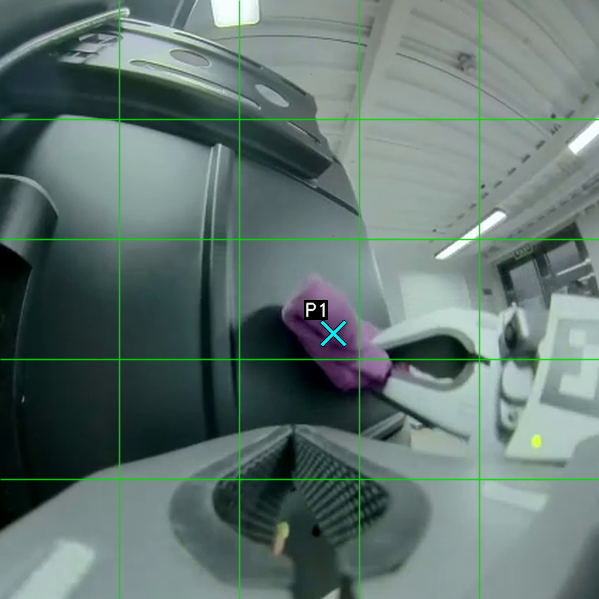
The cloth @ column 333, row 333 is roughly five centimetres across.
